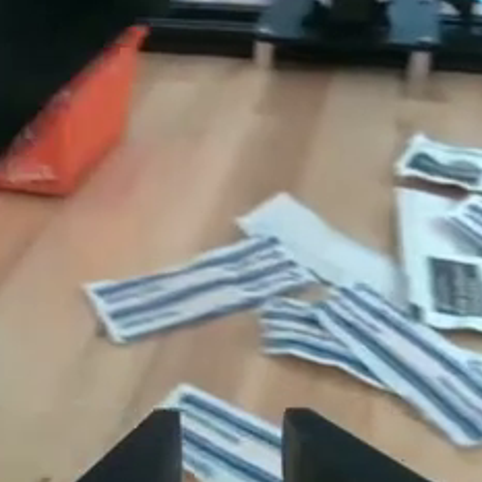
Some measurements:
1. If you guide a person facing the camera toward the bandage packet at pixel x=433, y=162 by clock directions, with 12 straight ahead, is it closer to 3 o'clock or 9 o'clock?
9 o'clock
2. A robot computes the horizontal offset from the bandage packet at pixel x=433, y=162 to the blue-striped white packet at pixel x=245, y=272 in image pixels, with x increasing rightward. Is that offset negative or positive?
negative
